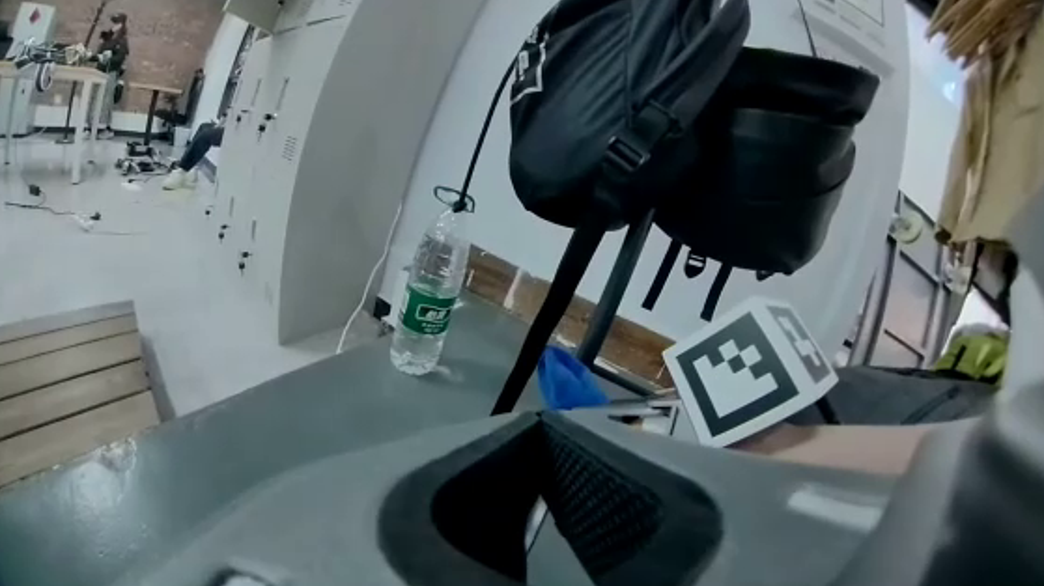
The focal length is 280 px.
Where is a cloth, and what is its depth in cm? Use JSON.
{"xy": [568, 376], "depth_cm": 26.0}
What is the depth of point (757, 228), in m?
0.250
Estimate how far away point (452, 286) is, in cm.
43.9
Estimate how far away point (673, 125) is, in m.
0.180
